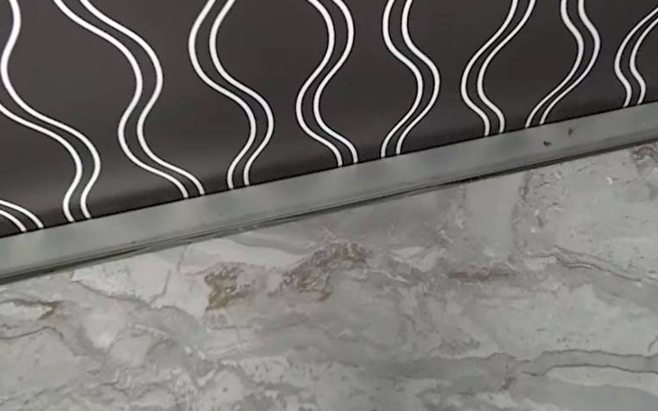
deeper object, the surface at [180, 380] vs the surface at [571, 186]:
The surface at [571, 186]
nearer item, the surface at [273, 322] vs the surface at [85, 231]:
The surface at [273, 322]
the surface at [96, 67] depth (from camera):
0.235 m
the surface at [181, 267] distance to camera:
0.255 m
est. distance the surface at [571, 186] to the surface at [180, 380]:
0.188 m
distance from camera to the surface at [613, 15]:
0.263 m
